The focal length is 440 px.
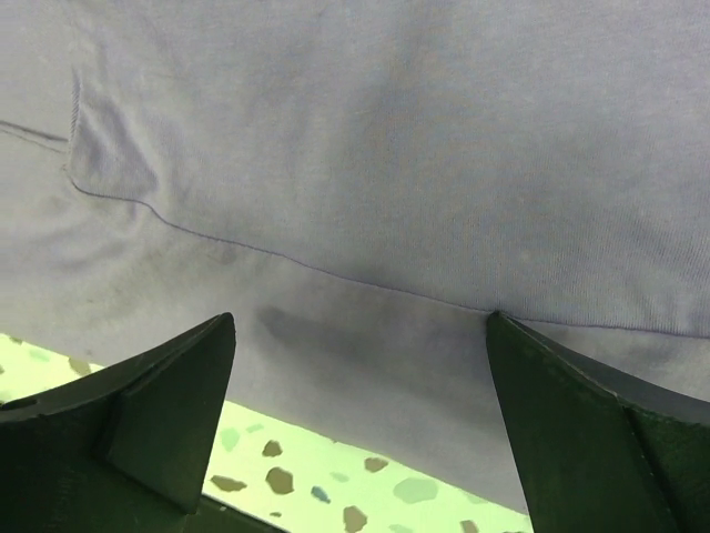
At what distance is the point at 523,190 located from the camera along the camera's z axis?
128 mm

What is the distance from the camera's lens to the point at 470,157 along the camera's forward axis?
0.420ft

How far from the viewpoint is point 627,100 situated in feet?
0.38

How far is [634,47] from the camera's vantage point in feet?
0.36

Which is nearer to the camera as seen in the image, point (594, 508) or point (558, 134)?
point (594, 508)

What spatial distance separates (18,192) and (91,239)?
34 millimetres

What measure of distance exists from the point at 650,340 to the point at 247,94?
146 mm

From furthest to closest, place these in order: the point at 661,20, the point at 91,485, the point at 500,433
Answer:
the point at 500,433 → the point at 661,20 → the point at 91,485

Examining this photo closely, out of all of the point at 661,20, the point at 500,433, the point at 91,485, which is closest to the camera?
the point at 91,485

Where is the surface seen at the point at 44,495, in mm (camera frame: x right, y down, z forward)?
(-47, 32, 63)

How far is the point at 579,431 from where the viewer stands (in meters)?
0.09

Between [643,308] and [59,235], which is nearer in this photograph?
[643,308]

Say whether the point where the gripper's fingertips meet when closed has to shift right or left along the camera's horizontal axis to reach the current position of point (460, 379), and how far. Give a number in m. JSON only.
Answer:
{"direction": "right", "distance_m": 0.036}

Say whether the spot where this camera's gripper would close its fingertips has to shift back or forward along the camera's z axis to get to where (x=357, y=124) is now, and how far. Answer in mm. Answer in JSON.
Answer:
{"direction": "back", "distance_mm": 18}

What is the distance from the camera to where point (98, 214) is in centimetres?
16.6

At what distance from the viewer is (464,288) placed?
14.3 centimetres

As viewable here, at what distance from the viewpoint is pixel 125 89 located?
0.14m

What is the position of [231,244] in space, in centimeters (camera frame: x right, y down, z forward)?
(-4.8, -1.0, 15.8)

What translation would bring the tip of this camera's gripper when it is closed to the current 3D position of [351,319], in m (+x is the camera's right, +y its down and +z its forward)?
(-0.003, -0.001, 0.008)

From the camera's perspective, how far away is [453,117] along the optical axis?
4.92 inches

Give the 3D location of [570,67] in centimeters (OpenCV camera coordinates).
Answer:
(5.5, -5.4, 11.4)

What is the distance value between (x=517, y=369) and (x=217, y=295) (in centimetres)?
11.1

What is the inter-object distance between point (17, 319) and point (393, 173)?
191 millimetres

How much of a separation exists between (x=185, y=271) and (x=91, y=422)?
0.332 ft

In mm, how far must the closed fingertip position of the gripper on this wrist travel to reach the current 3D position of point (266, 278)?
39

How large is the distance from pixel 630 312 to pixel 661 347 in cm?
1.5

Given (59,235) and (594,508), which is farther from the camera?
(59,235)
